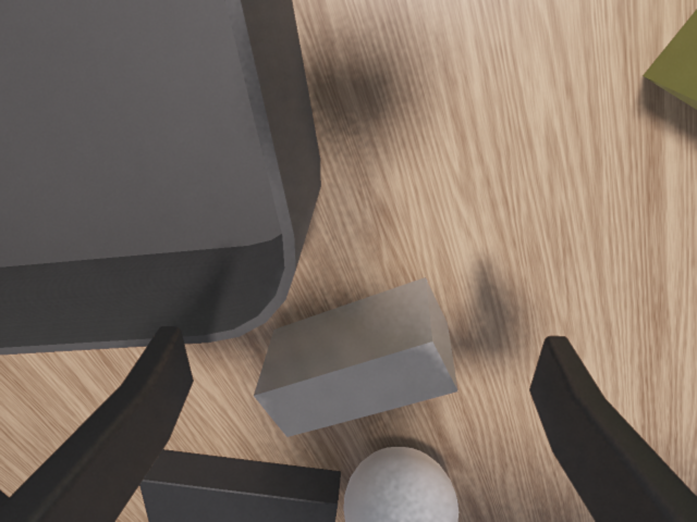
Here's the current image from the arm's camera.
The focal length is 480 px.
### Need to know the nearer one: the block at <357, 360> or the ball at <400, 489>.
block

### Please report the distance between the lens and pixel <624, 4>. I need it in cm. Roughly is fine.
17

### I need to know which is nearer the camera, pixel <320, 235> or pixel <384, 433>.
pixel <320, 235>

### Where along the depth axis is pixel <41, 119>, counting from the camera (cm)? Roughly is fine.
20

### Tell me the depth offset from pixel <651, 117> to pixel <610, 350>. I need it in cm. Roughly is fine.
6

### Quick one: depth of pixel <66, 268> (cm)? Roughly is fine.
23

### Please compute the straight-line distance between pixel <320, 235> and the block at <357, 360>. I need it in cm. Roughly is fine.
6

